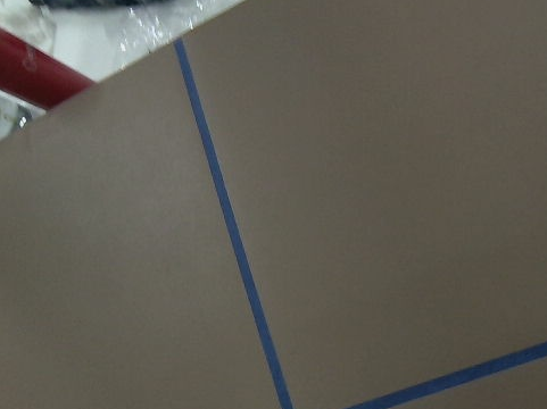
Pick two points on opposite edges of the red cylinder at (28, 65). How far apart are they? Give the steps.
Real size ≈ 5.7 cm
Endpoints: (12, 94), (38, 50)
Size in pixels = √((38 - 12)² + (94 - 50)²) = 51 px
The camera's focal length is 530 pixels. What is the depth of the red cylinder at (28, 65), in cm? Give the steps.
Depth = focal length · real size / size in pixels = 530 · 5.7 / 51 = 59.2 cm
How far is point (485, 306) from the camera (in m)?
0.399
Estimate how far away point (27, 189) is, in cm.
60.2
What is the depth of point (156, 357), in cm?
49.6
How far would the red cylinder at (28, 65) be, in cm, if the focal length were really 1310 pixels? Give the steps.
Depth = focal length · real size / size in pixels = 1310 · 5.7 / 51 = 146.4 cm
